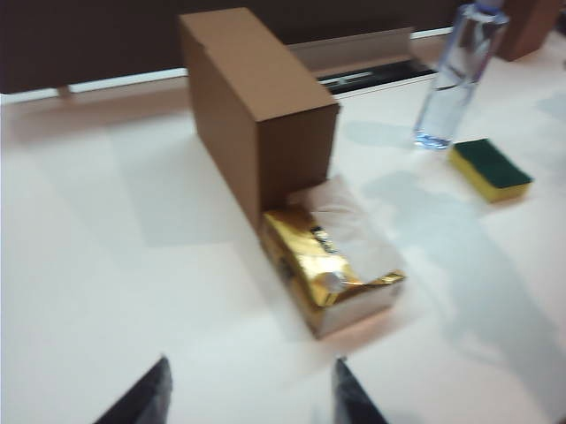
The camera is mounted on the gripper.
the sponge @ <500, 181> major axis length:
0.115 meters.
